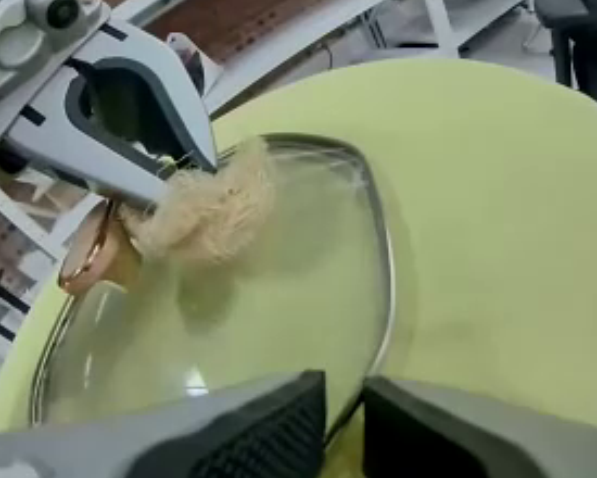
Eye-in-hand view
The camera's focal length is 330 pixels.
**Question:** Would you say the point at [198, 24] or the point at [422, 224] is farther from the camera?
**Answer:** point at [198, 24]

**Question:** Would you say the point at [554, 9] or the point at [155, 392] is farther from the camera?
**Answer:** point at [554, 9]

**Question:** Would you say the point at [530, 64] or the point at [543, 383] is farther from the camera?
**Answer:** point at [530, 64]

**Question:** For this image, is the point at [545, 133] less than 61 millimeters away from the camera? Yes or no?
**Answer:** No

**Question:** Give an estimate of the distance between the point at [155, 392] and the point at [422, 224]. Answer in millimetres. Just the number.
**Answer:** 173

**Question:** Could you work out the distance between the point at [545, 133] and the point at [198, 24] in millimetres? Just the number.
**Answer:** 1859

